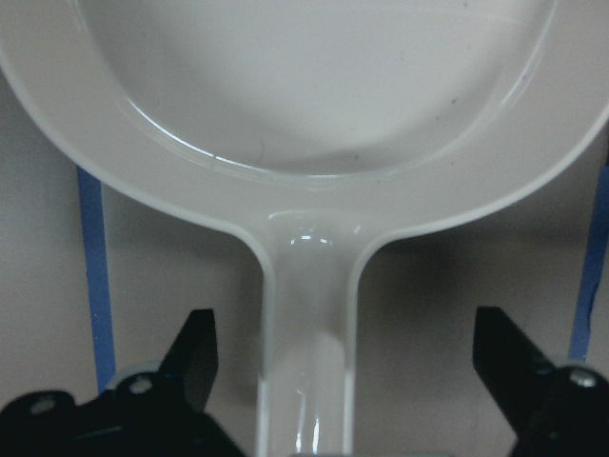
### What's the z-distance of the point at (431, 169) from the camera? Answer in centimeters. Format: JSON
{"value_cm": 19.7}

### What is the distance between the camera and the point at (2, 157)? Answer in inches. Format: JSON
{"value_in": 7.8}

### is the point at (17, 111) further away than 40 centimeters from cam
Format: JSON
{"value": false}

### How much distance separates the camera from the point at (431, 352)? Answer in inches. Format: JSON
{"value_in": 9.1}

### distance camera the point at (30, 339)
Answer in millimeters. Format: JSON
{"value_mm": 217}

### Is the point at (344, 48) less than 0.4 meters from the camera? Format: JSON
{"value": true}

